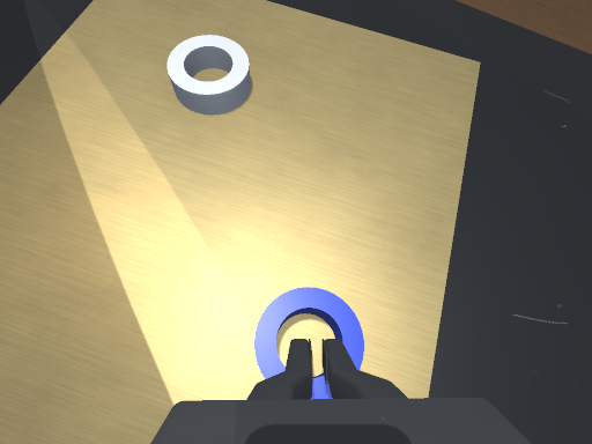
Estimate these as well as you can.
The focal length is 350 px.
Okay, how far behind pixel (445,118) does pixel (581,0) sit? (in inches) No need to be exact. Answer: 55 inches
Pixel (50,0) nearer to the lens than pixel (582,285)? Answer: nope
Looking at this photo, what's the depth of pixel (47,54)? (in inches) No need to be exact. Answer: 10 inches
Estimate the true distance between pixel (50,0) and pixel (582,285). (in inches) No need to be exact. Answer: 17 inches
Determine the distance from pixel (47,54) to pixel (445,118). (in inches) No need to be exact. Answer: 11 inches
